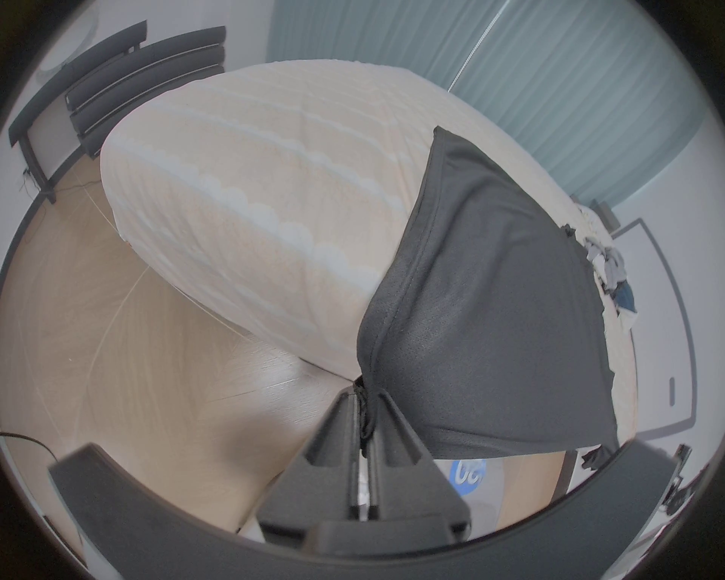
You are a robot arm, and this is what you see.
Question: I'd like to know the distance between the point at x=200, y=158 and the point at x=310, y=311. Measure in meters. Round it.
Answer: 0.16 m

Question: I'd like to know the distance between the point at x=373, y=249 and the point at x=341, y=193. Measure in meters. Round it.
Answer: 0.05 m

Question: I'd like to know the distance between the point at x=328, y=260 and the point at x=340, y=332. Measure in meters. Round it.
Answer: 0.06 m

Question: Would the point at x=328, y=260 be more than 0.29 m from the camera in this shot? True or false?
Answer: false

